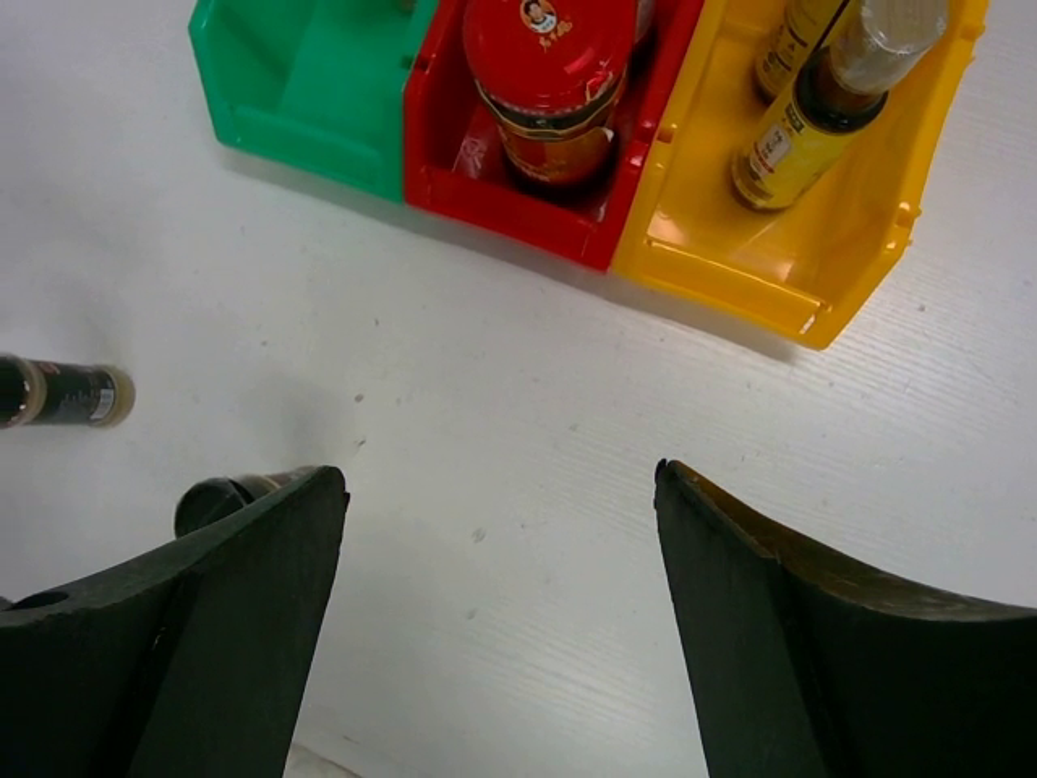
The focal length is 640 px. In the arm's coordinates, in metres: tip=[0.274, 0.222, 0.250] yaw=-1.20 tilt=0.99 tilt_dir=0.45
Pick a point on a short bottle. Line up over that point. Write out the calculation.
Short bottle: pixel (836, 96)
Where the gripper would land: (560, 469)
Offset right in the image ≈ 0.116 m
Offset up in the image ≈ 0.142 m
Image right, in the arm's axes = (cos(yaw), sin(yaw)) = (cos(-1.20), sin(-1.20)) = (0.362, -0.932)
Image up, in the arm's axes = (-sin(yaw), cos(yaw)) = (0.932, 0.362)
Move = offset right × image right + offset up × image up = 0.116 × (0.362, -0.932) + 0.142 × (0.932, 0.362) = (0.174, -0.057) m
New position = tip + move = (0.274, 0.222) + (0.174, -0.057) = (0.448, 0.165) m
Distance to move = √(0.174² + (-0.057)²) = 0.183 m
Already lined up (within 0.02 m)? 0.183 ≥ 0.02, so no
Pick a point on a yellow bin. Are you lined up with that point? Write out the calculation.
Yellow bin: pixel (794, 271)
Where the gripper would land: (560, 469)
Offset right in the image ≈ 0.133 m
Offset up in the image ≈ 0.108 m
Image right, in the arm's axes = (cos(yaw), sin(yaw)) = (cos(-1.20), sin(-1.20)) = (0.362, -0.932)
Image up, in the arm's axes = (-sin(yaw), cos(yaw)) = (0.932, 0.362)
Move = offset right × image right + offset up × image up = 0.133 × (0.362, -0.932) + 0.108 × (0.932, 0.362) = (0.149, -0.085) m
New position = tip + move = (0.274, 0.222) + (0.149, -0.085) = (0.423, 0.137) m
Distance to move = √(0.149² + (-0.085)²) = 0.172 m
Lined up (within 0.02 m)? 0.172 ≥ 0.02, so no
